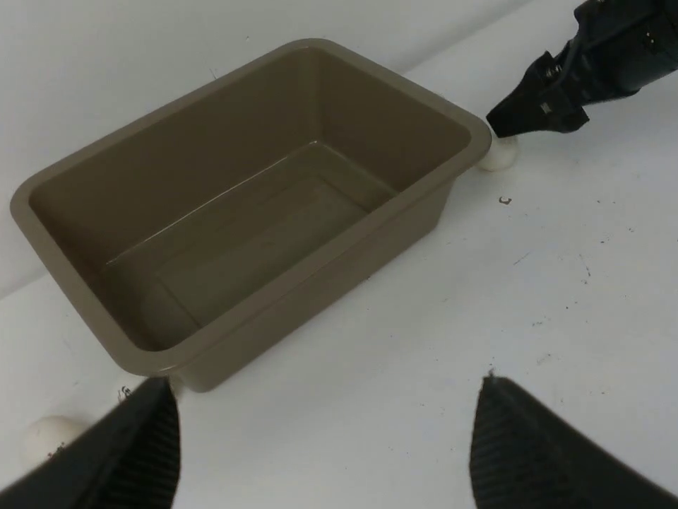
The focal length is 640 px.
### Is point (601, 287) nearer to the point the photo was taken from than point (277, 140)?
Yes.

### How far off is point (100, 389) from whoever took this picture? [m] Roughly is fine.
Roughly 0.47 m.

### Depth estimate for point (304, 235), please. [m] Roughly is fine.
Roughly 0.54 m.

